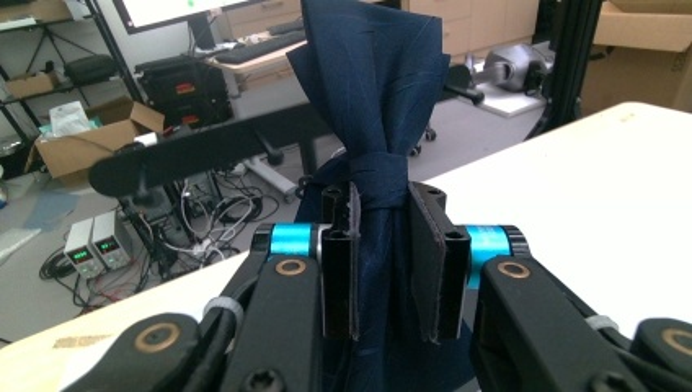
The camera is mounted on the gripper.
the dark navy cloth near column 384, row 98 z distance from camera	9.6 centimeters.
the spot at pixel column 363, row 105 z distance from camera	8.9 centimeters.
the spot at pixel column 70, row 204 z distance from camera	193.9 centimeters.
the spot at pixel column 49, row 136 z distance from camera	203.4 centimeters.
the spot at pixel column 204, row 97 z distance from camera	251.4 centimeters.
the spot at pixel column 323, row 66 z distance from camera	8.8 centimeters.
